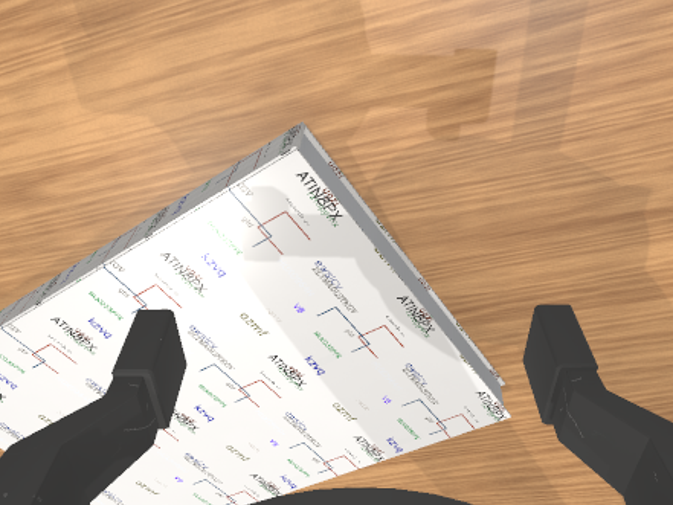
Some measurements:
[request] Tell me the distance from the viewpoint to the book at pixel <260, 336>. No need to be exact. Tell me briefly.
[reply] 0.25m.
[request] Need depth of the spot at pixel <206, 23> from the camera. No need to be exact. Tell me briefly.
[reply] Approximately 0.19m.
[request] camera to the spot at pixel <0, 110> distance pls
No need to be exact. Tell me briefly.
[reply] 0.22m, roughly.
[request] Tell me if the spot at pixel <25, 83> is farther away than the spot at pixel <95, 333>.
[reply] No
